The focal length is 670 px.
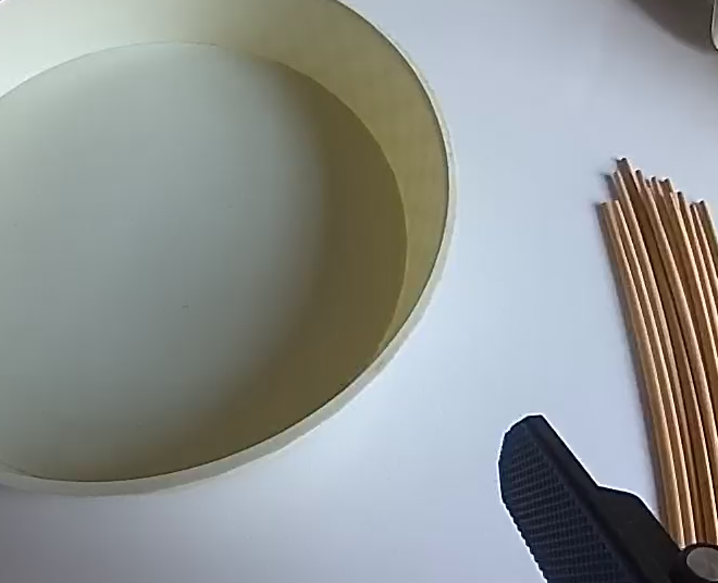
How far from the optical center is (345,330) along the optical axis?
0.295m

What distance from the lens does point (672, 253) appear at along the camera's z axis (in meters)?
0.359

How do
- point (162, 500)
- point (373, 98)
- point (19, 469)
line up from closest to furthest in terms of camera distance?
point (19, 469) → point (162, 500) → point (373, 98)

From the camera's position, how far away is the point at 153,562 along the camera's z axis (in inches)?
10.14

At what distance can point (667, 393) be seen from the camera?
31.8cm

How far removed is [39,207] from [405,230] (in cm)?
18.3

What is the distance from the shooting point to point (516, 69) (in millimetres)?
423

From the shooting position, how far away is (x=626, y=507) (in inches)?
3.49

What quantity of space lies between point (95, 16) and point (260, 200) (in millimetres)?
153

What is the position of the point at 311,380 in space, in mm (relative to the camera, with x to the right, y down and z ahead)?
(-19, 38, 282)

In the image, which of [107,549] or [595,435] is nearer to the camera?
[107,549]

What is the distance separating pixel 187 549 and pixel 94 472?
0.171 feet

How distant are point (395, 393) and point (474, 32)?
0.267 m

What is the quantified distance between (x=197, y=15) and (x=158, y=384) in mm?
214

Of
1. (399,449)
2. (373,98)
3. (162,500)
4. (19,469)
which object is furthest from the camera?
(373,98)

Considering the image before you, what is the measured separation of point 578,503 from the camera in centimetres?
9.2

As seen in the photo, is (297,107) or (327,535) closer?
(327,535)

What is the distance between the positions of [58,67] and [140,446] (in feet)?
0.768

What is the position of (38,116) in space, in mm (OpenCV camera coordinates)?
(-177, -97, 333)

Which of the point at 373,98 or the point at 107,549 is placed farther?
the point at 373,98

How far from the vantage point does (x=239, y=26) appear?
1.165 feet

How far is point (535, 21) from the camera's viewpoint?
1.483 ft

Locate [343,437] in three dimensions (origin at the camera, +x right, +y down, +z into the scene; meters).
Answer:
(-0.006, 0.066, 0.296)
